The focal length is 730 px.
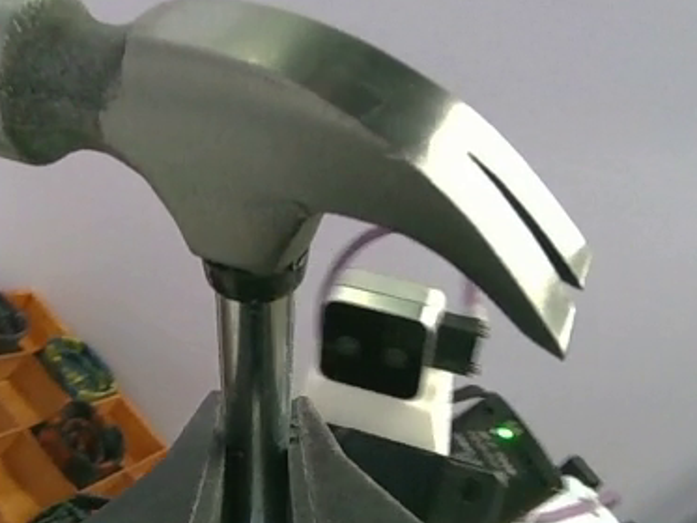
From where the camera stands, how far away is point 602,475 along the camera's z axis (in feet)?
2.585

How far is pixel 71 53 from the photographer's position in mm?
75

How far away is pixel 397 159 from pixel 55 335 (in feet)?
2.755

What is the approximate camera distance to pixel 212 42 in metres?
0.071

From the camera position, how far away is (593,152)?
0.744m

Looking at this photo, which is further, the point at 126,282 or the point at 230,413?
the point at 126,282

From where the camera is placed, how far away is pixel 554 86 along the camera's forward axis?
2.429ft

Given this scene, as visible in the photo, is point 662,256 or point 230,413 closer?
point 230,413

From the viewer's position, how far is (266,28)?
73 millimetres

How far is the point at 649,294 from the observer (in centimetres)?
75.6

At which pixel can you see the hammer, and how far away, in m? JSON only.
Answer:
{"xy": [236, 84], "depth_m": 0.071}

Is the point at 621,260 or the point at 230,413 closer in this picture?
the point at 230,413

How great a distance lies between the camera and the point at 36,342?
81.6cm

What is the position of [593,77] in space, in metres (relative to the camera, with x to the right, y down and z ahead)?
(0.232, -0.175, 0.734)

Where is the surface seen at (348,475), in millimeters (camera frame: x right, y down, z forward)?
(0, 29, 98)

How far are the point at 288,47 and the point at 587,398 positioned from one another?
30.33 inches

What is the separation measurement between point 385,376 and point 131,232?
24.12 inches

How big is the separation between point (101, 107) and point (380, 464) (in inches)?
8.10
